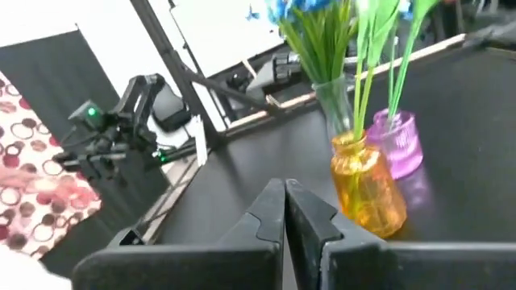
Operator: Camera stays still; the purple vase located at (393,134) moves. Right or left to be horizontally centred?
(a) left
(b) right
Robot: (a) left
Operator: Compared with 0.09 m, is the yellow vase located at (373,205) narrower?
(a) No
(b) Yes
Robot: (b) Yes
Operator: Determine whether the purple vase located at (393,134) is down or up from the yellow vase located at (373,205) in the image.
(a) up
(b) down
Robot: (a) up
